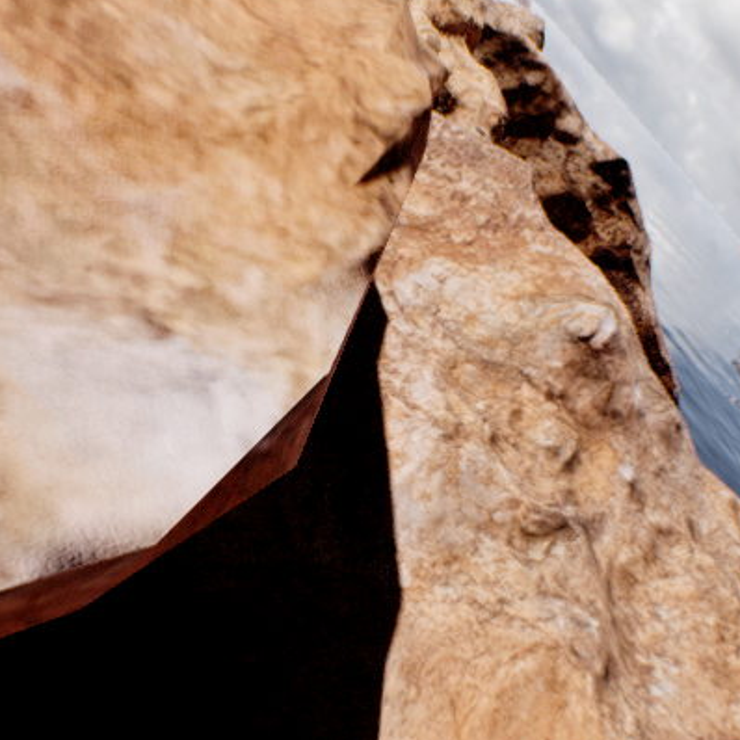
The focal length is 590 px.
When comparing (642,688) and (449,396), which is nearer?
(642,688)

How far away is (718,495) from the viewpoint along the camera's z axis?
79.3ft

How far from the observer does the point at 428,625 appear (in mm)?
13481

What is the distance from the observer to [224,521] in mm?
12912

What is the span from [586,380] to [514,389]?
257 centimetres

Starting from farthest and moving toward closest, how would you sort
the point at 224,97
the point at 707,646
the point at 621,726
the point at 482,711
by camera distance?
the point at 707,646 → the point at 621,726 → the point at 482,711 → the point at 224,97

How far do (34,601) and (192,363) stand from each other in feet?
5.24

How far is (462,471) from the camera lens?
16.8 m

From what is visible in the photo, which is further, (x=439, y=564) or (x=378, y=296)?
(x=378, y=296)

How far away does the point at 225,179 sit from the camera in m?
4.82

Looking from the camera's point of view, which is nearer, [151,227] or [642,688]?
[151,227]

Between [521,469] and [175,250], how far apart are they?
1628 centimetres

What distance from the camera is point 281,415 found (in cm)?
377

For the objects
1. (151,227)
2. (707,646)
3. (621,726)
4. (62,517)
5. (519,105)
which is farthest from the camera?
(519,105)

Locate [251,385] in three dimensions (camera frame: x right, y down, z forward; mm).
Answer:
(-763, 113, 3744)

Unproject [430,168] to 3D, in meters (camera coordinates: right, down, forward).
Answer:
(2.33, -8.10, 25.58)

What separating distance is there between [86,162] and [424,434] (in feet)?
45.6

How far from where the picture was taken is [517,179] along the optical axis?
2679 cm

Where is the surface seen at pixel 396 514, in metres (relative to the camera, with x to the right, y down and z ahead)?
(0.65, 3.76, 15.18)

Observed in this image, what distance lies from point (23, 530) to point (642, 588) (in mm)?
19959

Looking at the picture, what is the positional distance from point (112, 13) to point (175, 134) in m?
1.16

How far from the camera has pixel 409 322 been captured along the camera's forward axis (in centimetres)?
2097

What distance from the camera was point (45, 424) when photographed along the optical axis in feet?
8.90
